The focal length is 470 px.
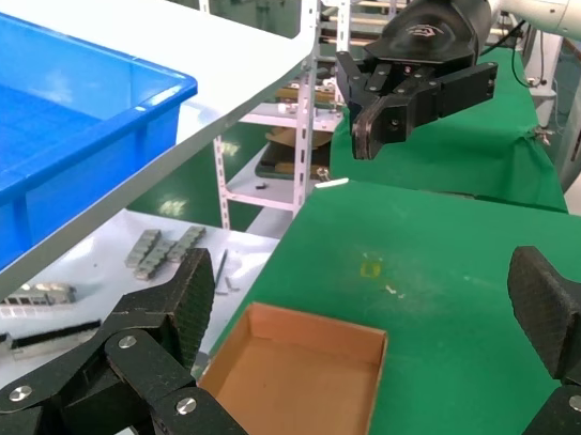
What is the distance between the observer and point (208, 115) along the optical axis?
52.3cm

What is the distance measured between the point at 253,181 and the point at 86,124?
1468 millimetres

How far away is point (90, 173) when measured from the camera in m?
0.348

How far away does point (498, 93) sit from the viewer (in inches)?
61.31

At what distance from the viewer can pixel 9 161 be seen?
15.43 inches

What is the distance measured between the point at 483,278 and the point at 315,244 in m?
0.281

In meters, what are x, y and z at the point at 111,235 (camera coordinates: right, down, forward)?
(-0.377, 0.040, 1.021)

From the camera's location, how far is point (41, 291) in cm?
83.9

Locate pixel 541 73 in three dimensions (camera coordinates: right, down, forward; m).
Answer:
(1.682, -0.967, 2.998)

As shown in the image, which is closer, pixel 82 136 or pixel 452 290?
pixel 82 136

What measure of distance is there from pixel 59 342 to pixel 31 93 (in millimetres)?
416

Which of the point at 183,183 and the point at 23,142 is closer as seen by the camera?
the point at 23,142

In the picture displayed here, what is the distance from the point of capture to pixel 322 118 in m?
1.666

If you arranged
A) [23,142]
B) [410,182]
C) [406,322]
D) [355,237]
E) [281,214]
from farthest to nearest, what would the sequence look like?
[281,214]
[410,182]
[355,237]
[406,322]
[23,142]

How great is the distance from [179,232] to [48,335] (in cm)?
33.5

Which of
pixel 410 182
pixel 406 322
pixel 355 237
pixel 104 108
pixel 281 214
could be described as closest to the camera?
pixel 104 108

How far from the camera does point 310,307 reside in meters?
0.665

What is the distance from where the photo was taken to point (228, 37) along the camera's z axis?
76.8cm

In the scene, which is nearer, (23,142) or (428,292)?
(23,142)

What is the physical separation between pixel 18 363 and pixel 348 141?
105.5cm

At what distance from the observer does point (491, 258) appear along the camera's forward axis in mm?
765

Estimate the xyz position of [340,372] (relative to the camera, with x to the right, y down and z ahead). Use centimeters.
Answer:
(6.3, 19.1, 56.3)

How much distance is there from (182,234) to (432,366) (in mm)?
616
